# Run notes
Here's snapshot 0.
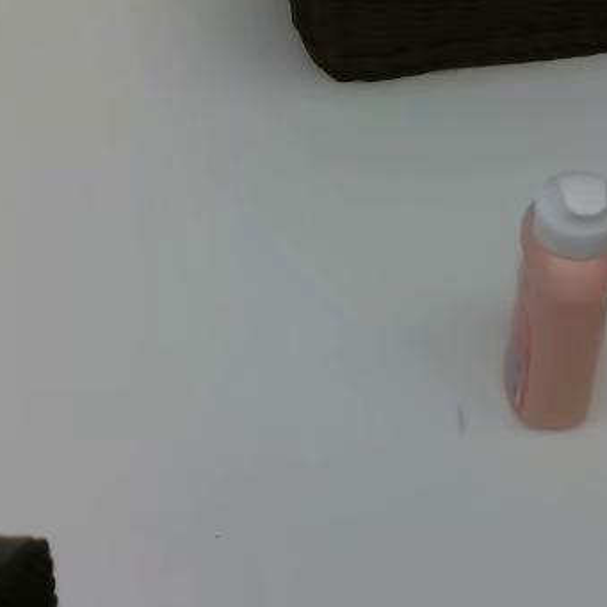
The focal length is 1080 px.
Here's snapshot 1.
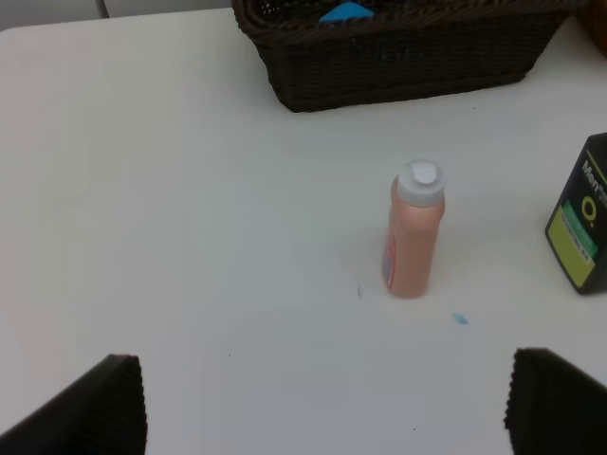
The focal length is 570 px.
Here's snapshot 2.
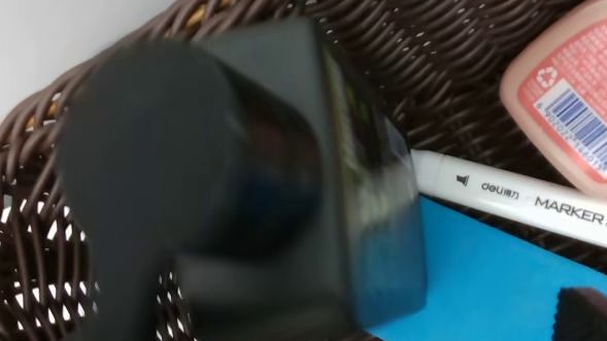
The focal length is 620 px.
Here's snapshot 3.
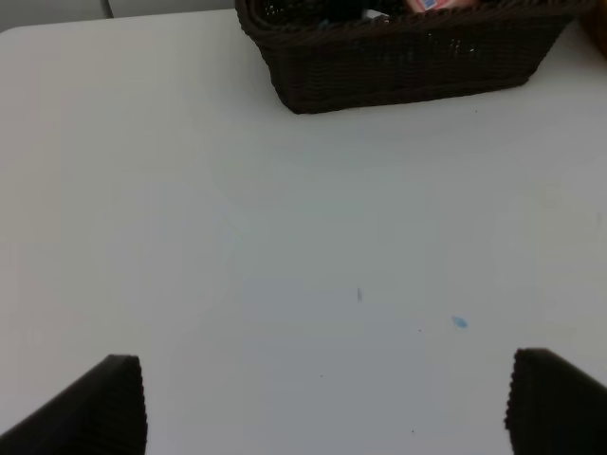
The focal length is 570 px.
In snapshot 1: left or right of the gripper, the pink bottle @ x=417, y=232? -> Right.
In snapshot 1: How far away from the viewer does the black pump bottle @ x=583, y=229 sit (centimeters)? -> 38.8 cm.
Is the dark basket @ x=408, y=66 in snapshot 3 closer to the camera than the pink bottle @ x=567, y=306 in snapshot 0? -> No.
